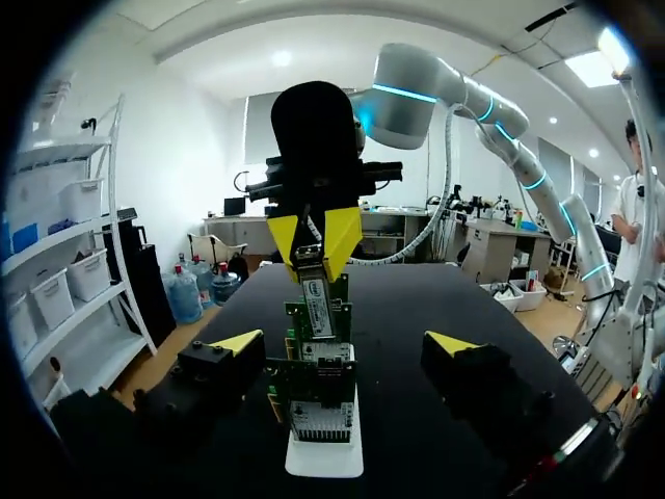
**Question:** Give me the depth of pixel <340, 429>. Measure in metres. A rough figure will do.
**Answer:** Roughly 0.15 metres from the viewpoint.

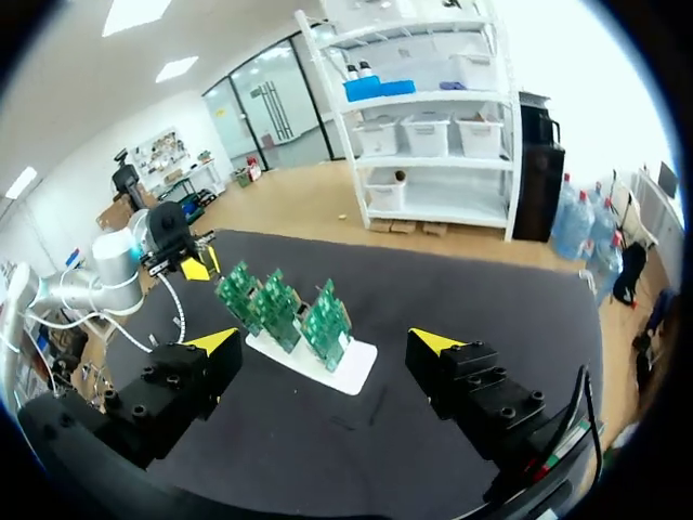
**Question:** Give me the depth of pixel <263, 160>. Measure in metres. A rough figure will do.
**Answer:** Roughly 4.02 metres from the viewpoint.

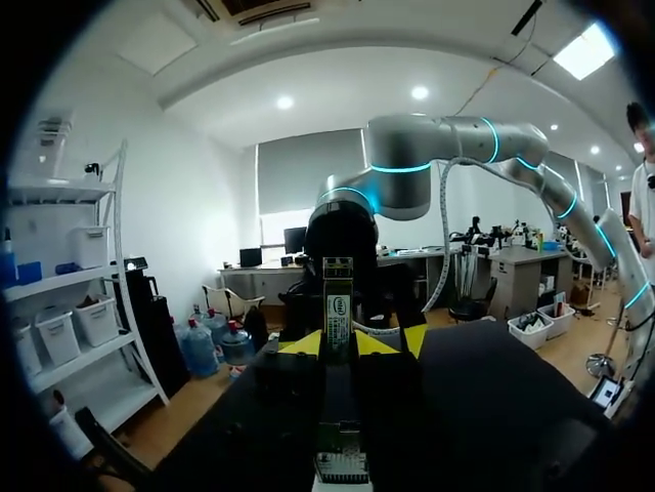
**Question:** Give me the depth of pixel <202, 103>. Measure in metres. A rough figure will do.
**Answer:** Roughly 1.52 metres from the viewpoint.

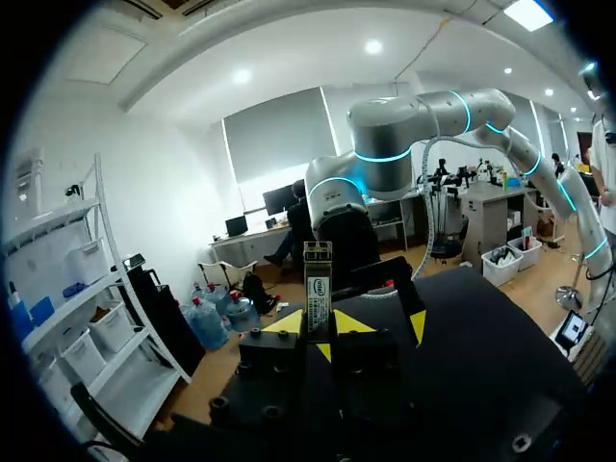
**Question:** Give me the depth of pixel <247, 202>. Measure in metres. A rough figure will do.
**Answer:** Roughly 3.06 metres from the viewpoint.

